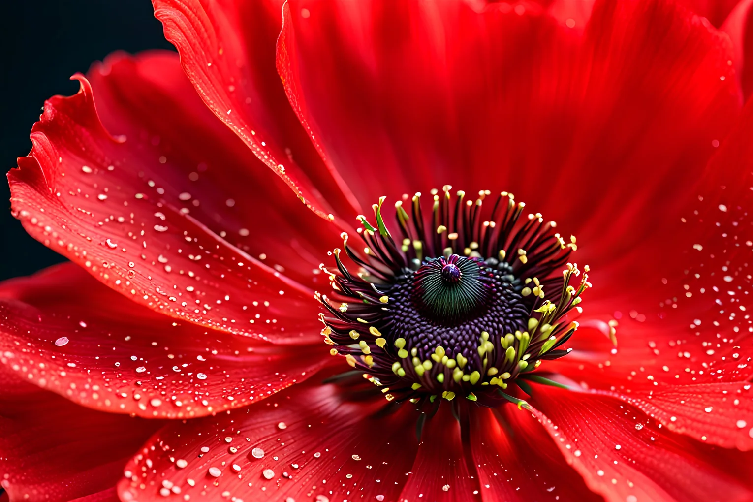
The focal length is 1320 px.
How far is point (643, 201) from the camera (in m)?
0.13
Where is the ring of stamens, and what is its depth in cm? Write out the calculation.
Pixel: (453, 298)
Edges: (323, 322), (587, 269)
Apparent span = sqrt((587 - 323)^2 + (322 - 269)^2) = 269 px
Real span: about 2.6 cm
Depth = focal length * real span / apparent span = 1320 * 2.6 / 269 = 12.8 cm
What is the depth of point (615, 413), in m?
0.11
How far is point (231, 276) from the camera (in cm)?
12.6
